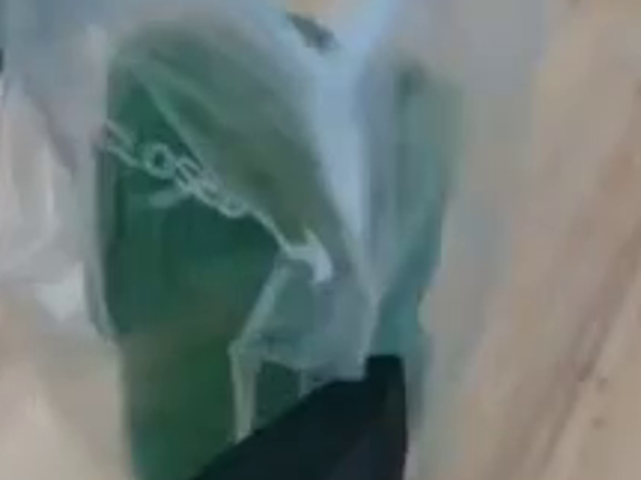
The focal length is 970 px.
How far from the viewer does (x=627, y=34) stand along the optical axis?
477 mm

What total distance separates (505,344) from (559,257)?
4.9 cm

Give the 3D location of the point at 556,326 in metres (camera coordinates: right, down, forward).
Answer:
(0.086, 0.031, 0.345)

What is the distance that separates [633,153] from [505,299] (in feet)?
0.34

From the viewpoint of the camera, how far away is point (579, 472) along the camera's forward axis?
0.30 metres

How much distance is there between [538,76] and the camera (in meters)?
0.46

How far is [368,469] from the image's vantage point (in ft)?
0.29

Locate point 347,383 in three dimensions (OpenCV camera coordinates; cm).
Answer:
(0.3, 1.4, 9.7)

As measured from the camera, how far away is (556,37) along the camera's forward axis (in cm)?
47.9

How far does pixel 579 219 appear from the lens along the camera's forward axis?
0.38m

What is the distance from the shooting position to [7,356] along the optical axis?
36.5cm

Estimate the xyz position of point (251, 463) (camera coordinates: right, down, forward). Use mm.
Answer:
(-5, 18, 80)

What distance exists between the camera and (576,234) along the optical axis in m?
0.38

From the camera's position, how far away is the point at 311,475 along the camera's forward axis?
0.250ft
